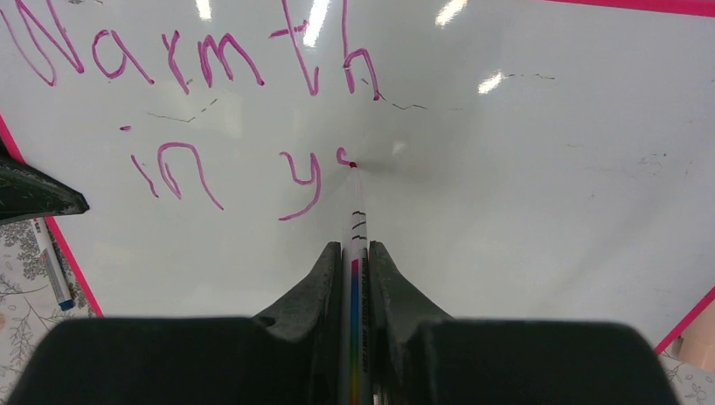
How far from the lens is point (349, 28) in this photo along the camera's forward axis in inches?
6.22

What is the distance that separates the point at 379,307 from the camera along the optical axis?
85mm

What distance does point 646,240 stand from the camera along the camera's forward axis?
20.8 centimetres

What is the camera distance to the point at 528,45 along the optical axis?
15.5 centimetres

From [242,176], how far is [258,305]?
108mm

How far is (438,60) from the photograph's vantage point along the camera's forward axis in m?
0.163

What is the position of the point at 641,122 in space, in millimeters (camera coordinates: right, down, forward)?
(129, -36, 170)

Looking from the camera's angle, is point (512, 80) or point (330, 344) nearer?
point (330, 344)

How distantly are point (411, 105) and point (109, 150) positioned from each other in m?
0.163

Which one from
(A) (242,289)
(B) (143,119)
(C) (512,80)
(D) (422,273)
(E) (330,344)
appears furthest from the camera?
(A) (242,289)

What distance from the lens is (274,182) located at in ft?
0.676

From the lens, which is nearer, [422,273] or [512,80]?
[512,80]

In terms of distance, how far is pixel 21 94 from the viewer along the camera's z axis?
189 millimetres

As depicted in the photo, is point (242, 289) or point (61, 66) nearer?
point (61, 66)

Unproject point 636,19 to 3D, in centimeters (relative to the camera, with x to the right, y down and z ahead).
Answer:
(10.9, -7.2, 14.7)

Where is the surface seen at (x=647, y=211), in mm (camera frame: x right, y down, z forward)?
(152, 5, 196)

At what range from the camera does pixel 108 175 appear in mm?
213

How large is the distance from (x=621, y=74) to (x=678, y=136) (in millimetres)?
45

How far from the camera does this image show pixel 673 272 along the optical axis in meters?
0.219

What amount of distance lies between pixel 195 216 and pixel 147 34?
101 mm

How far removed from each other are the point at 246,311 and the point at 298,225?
9.4cm

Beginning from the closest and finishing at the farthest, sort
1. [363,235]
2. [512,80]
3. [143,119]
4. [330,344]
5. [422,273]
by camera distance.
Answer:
[330,344], [363,235], [512,80], [143,119], [422,273]

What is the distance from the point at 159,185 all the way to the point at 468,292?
0.199m
